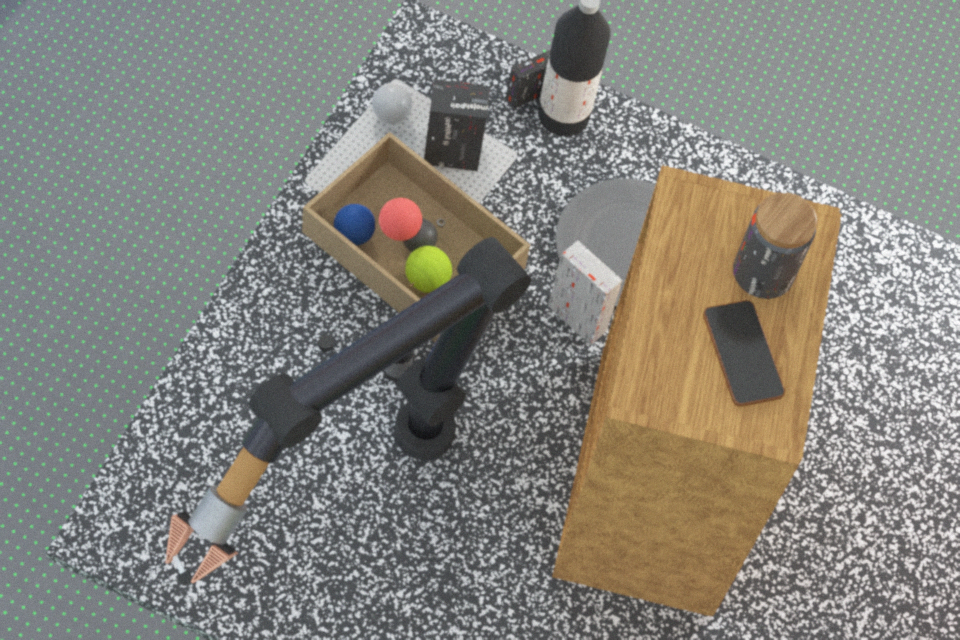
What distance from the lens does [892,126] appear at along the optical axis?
4.503m

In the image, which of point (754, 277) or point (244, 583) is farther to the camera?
point (244, 583)

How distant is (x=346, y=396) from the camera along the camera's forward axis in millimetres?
3044

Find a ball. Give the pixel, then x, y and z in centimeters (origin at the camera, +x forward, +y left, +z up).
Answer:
[400,219], at (307.2, 12.3, 15.5)

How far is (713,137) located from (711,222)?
75.4 cm

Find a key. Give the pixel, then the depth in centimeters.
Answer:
(183, 573), 276.8 centimeters

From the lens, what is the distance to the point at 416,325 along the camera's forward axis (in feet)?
8.819

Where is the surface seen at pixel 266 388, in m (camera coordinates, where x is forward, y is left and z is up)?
(2.699, 0.290, -0.093)

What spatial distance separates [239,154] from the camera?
430.4cm

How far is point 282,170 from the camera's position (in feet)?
14.090

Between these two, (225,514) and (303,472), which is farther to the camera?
(303,472)

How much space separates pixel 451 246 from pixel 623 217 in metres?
0.289

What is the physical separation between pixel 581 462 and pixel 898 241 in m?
0.689

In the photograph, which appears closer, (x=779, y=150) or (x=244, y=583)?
(x=244, y=583)

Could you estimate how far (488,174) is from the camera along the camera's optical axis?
10.695 feet

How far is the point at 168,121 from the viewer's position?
4.327m

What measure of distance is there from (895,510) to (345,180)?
99.8 cm

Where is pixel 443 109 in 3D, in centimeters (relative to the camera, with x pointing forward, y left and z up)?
(312.5, 5.7, 33.1)

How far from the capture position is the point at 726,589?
9.284 ft
